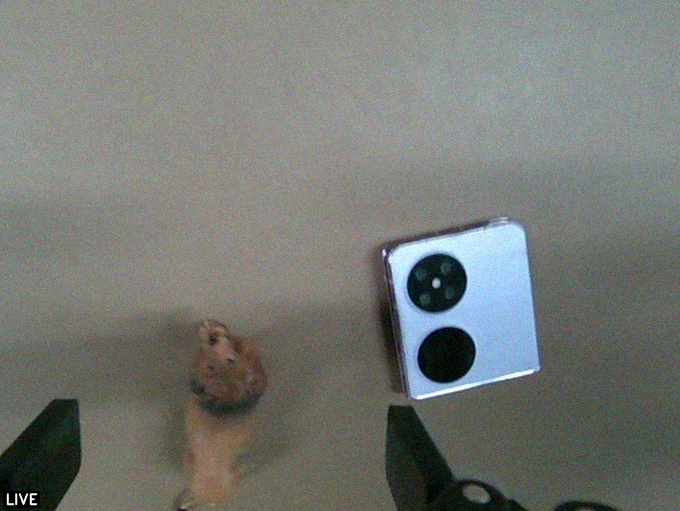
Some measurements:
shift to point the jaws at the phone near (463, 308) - 11cm to the right, 2cm up
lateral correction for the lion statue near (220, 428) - 1cm to the left
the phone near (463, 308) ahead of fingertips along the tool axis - 10cm
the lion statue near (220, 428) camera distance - 22cm
